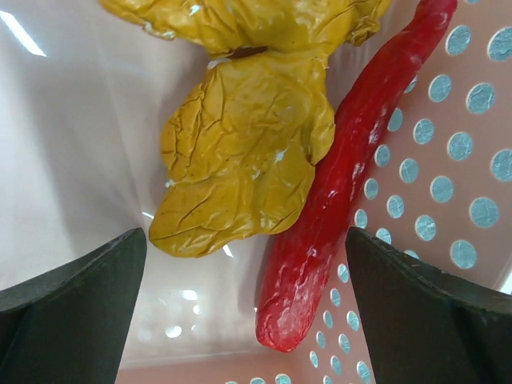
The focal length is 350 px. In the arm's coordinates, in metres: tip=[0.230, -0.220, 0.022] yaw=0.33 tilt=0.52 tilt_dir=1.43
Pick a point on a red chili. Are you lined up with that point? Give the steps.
Red chili: pixel (307, 246)
Spot straight below the gripper: (239, 221)
Error right in the image ≈ 0.026 m
Error up in the image ≈ -0.005 m
Image right, in the arm's axes = (cos(yaw), sin(yaw)) = (cos(0.33), sin(0.33)) = (0.946, 0.324)
Image up, in the arm's axes = (-sin(yaw), cos(yaw)) = (-0.324, 0.946)
Move = error right × image right + error up × image up = 0.026 × (0.946, 0.324) + (-0.005) × (-0.324, 0.946) = (0.026, 0.004) m
Target = tip + move = (0.230, -0.220) + (0.026, 0.004) = (0.256, -0.216) m
Length of the move = √(0.026² + 0.004²) = 0.026 m
Lined up (within 0.02 m)? 0.026 ≥ 0.02, so no
